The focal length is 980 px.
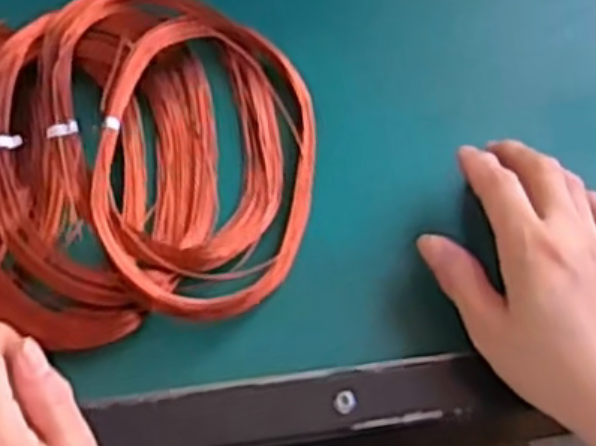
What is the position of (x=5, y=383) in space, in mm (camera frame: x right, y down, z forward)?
(-114, 63, 384)

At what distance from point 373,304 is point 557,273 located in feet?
0.30

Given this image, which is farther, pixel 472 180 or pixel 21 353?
pixel 472 180

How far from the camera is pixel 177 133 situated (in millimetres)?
493

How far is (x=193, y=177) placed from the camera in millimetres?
481

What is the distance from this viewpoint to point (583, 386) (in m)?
0.41

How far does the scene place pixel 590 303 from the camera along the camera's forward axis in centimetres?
41.8

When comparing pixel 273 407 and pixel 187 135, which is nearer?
pixel 273 407

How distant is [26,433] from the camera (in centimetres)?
38.3

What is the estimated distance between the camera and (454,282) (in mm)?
445

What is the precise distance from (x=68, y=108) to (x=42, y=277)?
8.6cm

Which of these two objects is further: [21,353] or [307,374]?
[307,374]

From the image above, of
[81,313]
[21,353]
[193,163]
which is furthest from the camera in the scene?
[193,163]

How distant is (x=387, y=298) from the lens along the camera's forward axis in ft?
1.53

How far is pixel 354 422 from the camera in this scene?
1.433 ft

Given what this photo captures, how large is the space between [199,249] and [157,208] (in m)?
0.03

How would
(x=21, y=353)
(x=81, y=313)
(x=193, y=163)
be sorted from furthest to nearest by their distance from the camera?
(x=193, y=163), (x=81, y=313), (x=21, y=353)

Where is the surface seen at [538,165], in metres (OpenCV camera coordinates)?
(0.113, -0.027, 0.460)

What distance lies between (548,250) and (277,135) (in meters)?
0.15

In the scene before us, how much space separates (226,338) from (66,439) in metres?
0.10

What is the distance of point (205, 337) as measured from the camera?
0.46m

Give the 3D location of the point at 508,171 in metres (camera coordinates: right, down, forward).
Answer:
(0.097, -0.024, 0.451)

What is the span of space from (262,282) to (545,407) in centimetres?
13.6
